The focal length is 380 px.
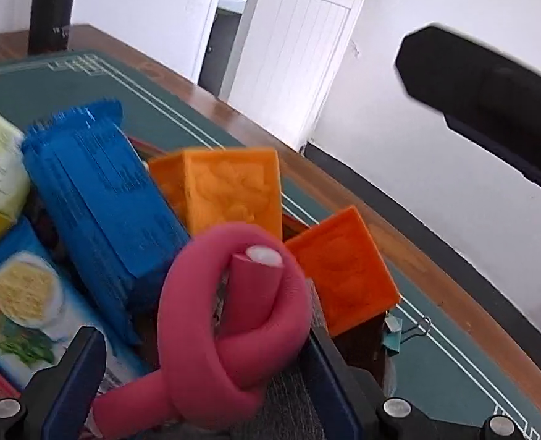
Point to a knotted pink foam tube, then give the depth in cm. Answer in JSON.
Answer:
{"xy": [228, 330], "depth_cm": 10.9}

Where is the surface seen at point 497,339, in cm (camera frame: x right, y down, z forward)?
(24.7, 12.0, 33.7)

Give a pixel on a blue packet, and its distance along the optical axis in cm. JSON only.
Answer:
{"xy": [104, 207], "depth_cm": 13.9}

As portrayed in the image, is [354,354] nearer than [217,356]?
No

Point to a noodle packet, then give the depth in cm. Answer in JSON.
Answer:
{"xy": [18, 300], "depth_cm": 11.3}

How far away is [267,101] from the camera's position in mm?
1200

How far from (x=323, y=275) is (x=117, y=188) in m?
0.102

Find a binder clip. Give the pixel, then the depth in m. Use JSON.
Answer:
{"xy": [393, 337], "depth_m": 0.189}

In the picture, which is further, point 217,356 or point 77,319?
point 77,319

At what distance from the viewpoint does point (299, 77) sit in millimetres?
1305

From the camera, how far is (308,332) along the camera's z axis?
11.3 cm

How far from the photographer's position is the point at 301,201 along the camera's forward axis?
37.2 centimetres

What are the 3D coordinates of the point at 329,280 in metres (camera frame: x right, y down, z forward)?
(0.029, 0.028, 0.180)

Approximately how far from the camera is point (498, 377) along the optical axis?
0.288 meters

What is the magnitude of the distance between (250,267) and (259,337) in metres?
0.022

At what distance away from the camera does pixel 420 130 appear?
58.30 inches

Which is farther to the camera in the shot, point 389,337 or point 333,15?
point 333,15

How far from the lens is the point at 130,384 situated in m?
0.091

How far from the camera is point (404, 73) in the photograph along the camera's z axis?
0.079 m

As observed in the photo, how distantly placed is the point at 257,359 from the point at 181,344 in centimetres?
2.1

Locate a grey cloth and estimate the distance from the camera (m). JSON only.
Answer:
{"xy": [283, 429], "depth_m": 0.120}

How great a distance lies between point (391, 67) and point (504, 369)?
4.636ft
